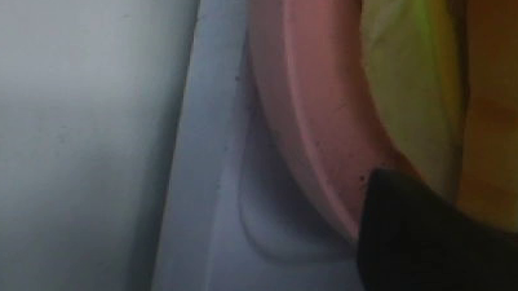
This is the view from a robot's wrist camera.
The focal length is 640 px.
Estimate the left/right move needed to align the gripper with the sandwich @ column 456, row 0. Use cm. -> Right 9.1 cm
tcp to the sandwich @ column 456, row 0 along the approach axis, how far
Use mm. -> 93 mm
